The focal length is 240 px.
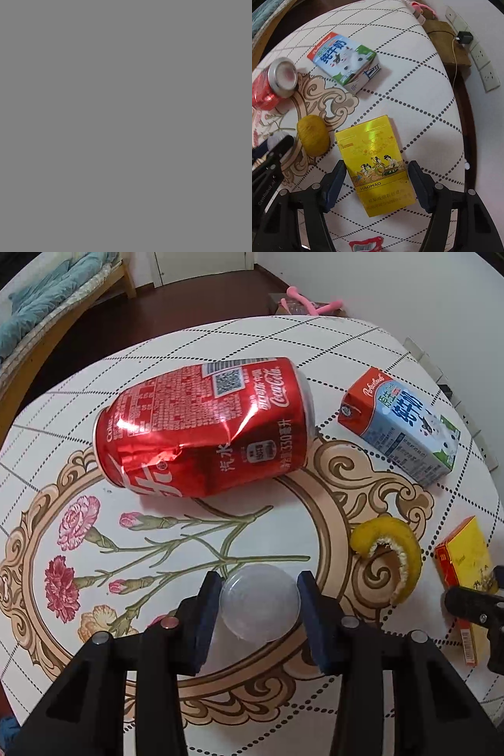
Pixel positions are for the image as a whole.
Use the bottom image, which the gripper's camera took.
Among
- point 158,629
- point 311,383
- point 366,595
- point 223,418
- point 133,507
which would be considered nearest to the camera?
point 158,629

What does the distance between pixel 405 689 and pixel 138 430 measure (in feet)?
0.456

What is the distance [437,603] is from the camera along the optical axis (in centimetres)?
10.9

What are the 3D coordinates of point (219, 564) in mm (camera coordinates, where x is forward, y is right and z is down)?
(125, -18, 33)

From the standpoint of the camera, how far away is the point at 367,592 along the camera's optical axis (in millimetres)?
116

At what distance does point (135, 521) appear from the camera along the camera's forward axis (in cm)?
13.5

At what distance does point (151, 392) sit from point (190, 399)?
0.074 feet

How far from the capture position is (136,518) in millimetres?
135

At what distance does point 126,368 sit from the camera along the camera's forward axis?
0.629ft

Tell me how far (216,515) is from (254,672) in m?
0.091

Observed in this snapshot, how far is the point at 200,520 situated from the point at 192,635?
0.074 metres

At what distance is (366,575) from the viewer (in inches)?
4.69

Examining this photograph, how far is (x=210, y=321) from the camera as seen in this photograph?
36.67 inches

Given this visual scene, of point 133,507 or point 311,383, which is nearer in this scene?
point 133,507

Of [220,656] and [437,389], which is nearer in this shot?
[220,656]

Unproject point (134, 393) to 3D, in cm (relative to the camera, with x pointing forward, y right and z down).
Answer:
(9.9, -5.8, -5.6)

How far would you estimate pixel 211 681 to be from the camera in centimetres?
10.2
